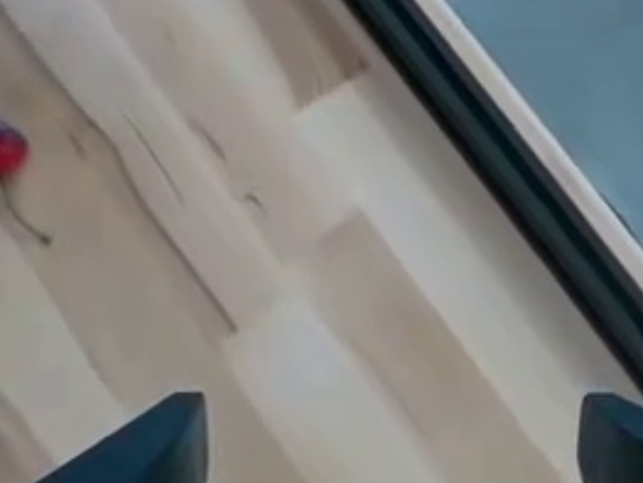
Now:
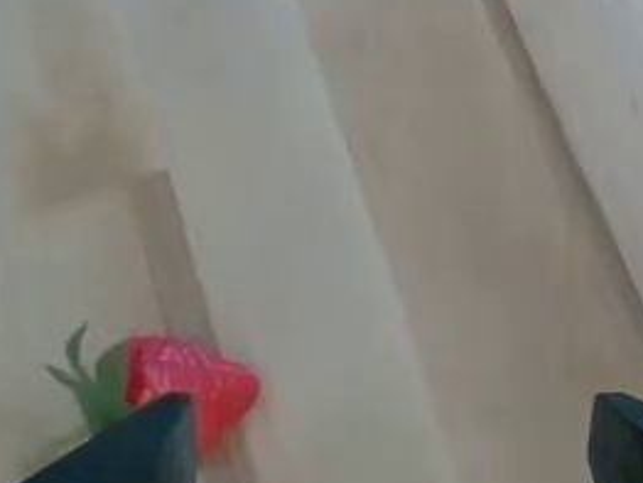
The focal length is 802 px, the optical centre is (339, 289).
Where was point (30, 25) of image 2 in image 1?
out of view
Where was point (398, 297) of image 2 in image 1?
out of view
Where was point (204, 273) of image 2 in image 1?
out of view
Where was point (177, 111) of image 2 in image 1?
out of view
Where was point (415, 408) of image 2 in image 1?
out of view
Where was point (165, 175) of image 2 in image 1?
out of view
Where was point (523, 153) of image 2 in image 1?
out of view
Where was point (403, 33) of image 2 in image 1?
out of view
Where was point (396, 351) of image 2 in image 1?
out of view
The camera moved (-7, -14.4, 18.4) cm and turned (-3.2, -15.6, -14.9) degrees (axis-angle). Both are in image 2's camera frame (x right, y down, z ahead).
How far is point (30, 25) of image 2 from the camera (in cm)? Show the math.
Same point in image 1: out of view, so can't triangulate
Depth by eye ≈ 21.2 cm
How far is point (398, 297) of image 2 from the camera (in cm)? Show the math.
Same point in image 1: out of view, so can't triangulate
Depth by eye ≈ 18.7 cm
